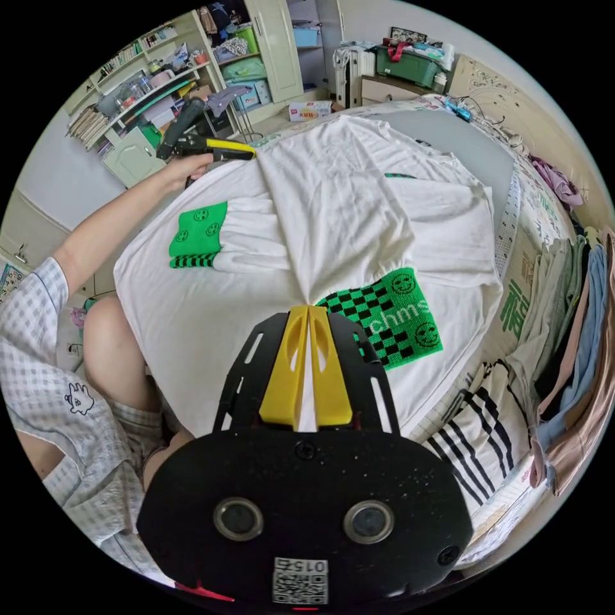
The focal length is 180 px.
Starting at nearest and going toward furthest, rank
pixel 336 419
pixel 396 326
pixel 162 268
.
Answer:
pixel 336 419, pixel 396 326, pixel 162 268

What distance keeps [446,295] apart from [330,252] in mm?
196

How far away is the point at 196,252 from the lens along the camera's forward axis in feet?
0.88

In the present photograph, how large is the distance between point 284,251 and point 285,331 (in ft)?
0.63

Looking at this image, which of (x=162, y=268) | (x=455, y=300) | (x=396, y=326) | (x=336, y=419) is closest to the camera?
(x=336, y=419)

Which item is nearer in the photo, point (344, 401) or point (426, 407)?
point (344, 401)

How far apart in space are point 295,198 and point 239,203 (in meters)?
0.10

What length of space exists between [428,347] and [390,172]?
1.238ft

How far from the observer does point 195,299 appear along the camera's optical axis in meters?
0.26

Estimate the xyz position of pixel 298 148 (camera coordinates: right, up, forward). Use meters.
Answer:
(-0.024, 0.410, 0.350)

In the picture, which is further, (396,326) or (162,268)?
(162,268)

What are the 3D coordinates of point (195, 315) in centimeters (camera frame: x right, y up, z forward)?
(-18.1, -0.9, 25.8)

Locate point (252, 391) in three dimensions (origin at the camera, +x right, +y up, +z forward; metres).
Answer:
(-0.022, -0.033, 0.066)

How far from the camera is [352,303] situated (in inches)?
8.13

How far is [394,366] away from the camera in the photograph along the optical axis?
0.17m

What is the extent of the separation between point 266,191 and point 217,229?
125mm

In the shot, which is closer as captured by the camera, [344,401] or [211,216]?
[344,401]

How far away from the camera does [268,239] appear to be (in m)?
0.26

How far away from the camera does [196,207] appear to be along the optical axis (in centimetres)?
33.2

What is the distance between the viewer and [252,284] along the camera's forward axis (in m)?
0.26

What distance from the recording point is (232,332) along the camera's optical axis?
24.5 cm

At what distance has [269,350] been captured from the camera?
0.08m

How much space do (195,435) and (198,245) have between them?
1.054ft
